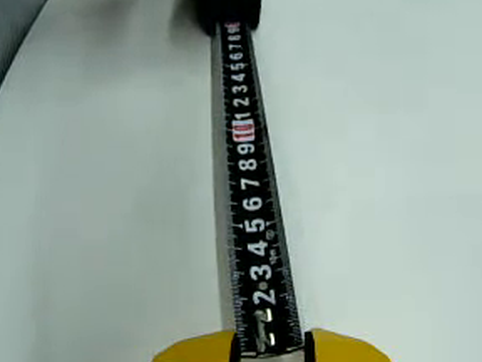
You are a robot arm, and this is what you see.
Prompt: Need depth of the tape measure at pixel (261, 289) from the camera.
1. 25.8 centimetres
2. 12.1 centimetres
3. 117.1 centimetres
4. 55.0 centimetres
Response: 2

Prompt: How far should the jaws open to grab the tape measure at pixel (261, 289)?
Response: 2.3 centimetres

